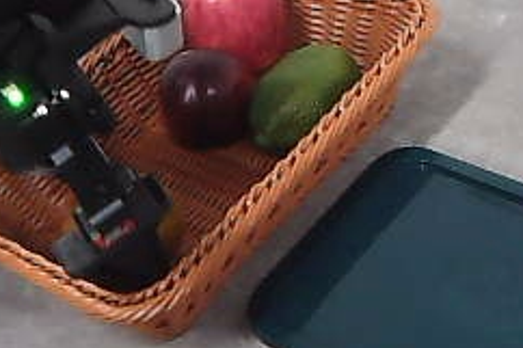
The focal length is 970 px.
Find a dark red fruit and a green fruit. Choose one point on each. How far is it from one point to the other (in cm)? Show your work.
Dark red fruit: at (208, 94), depth ≈ 58.1 cm
Green fruit: at (299, 89), depth ≈ 56.5 cm
Gap across the image ≈ 5.3 cm
Depth gap = 58.1 − 56.5 = 1.6 cm
Straight-line distance = √(gap across the image² + depth gap²) = √(5.3² + 1.6²) = 5.5 cm
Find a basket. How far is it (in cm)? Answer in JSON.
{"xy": [184, 161], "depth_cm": 62.1}
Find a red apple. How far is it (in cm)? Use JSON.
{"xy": [240, 3], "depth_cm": 61.6}
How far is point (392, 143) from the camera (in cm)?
60.5
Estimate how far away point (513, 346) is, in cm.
48.2
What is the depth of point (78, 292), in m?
0.493
